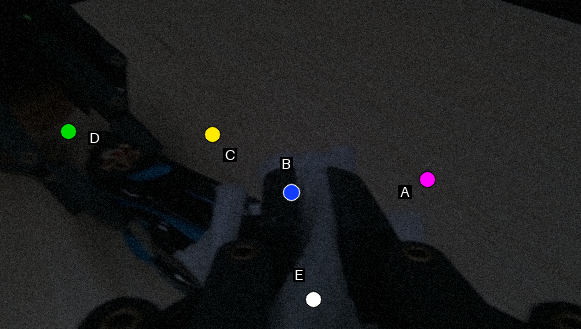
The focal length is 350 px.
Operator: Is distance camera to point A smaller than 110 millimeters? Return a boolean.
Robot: False
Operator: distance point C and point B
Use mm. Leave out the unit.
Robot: 179
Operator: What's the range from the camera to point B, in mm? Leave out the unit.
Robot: 88
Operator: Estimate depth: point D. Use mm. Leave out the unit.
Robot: 260
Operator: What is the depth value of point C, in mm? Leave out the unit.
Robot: 255
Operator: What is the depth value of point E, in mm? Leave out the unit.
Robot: 70
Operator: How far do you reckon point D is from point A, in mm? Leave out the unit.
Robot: 260
